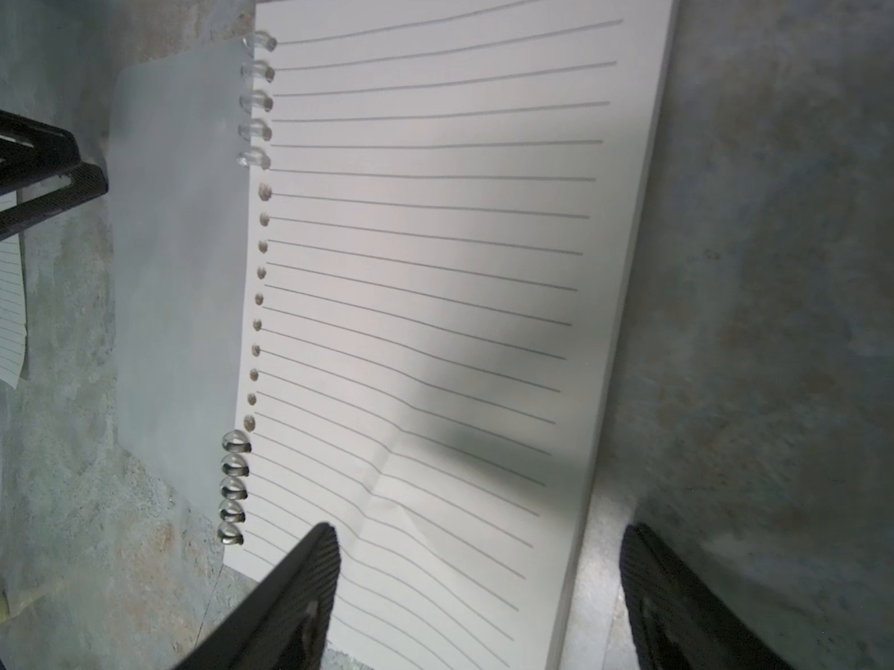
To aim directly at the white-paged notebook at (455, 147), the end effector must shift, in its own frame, up.
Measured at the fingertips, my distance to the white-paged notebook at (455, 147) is 4.1 inches.
